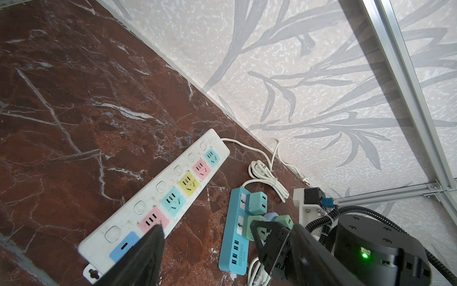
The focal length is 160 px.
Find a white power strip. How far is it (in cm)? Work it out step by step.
Location: (161, 203)
Edge pixels: (138, 191), (172, 229)
Size in the image = sqrt((172 - 138)**2 + (229 - 191)**2) = 51 px
Actual size ~ 7.8 cm
Distance from the camera = focal length * actual size / size in the image = 160 * 7.8 / 51 = 24.5 cm
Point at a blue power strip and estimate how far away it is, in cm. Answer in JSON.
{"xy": [235, 244], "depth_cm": 32.4}
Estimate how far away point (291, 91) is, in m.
0.468
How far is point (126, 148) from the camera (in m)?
0.290
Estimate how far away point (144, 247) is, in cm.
7.5
